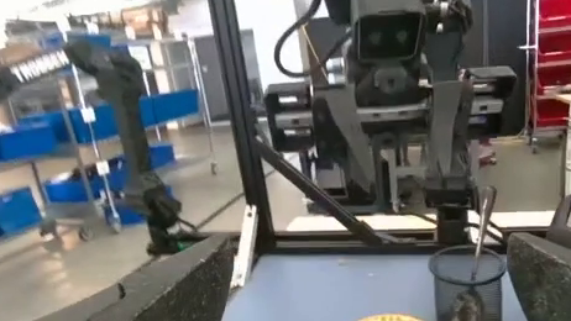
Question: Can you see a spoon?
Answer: Yep

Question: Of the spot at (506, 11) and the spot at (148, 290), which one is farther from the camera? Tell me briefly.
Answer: The spot at (506, 11).

